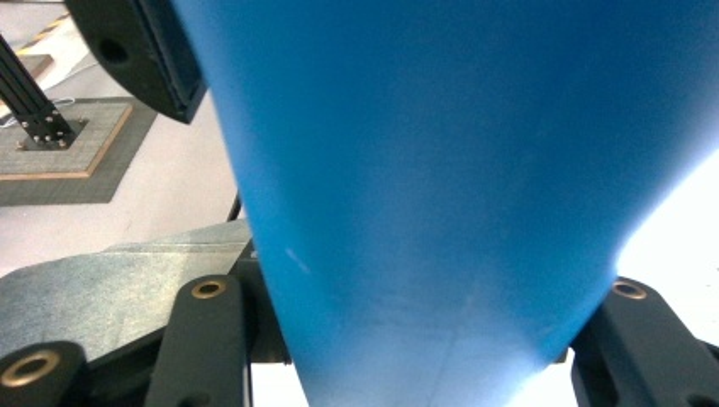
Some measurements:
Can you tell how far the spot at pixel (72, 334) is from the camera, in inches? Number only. 11.9
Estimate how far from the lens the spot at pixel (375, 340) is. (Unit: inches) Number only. 2.5
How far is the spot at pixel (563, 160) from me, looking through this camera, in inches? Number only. 1.6
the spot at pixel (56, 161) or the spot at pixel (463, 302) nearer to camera spot at pixel (463, 302)
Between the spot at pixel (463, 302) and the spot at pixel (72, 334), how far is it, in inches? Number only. 14.4
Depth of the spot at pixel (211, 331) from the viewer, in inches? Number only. 2.6
